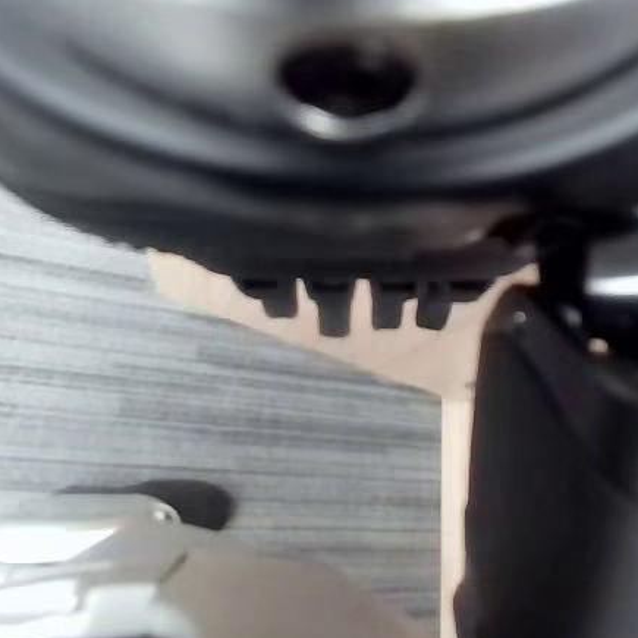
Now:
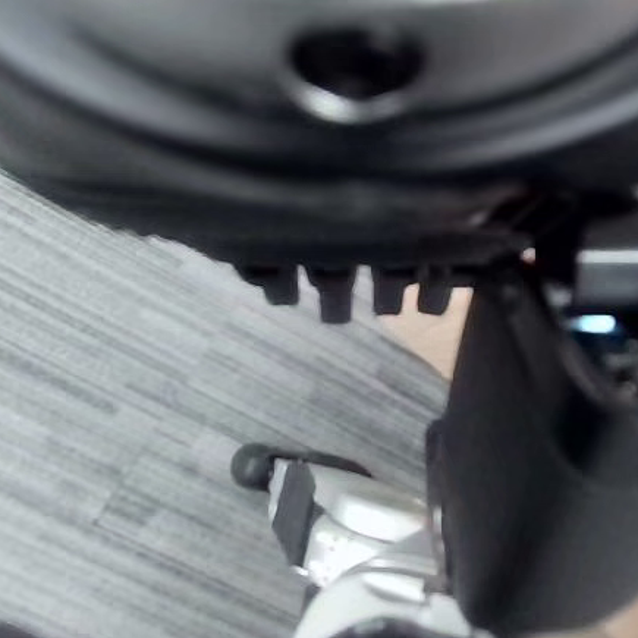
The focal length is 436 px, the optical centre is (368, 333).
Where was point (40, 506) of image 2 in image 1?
out of view
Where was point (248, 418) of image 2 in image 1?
[47, 461]
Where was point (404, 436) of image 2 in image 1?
[247, 409]
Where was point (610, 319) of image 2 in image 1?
moved
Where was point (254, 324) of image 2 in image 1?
[17, 354]
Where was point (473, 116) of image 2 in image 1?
on the gripper
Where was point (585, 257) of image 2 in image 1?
moved
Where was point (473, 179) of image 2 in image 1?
on the gripper
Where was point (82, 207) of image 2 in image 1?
on the gripper
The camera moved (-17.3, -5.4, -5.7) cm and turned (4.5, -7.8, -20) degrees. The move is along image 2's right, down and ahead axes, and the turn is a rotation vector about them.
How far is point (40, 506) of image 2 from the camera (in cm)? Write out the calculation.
Match in image 1: out of view, so can't triangulate
Depth by eye ≈ 52.3 cm
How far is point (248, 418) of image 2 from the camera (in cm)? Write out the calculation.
Match in image 1: (47, 461)
Lens distortion: small
Without the rotation = (47, 461) rotated by (-4.5, 7.8, 20) degrees = (99, 385)
Shift in x = 99 − 248 = -149 px
Pixels from centre = 99 − 368 = -269 px
Depth = (focal length × move right − pixels from centre × move ahead) ÷ shift = (436 × (-17.3) − (-269) × (-5.7)) ÷ (-149) = (-7542.8 − 1533.3) ÷ (-149) = -9076.1 ÷ (-149) = 60.9 cm
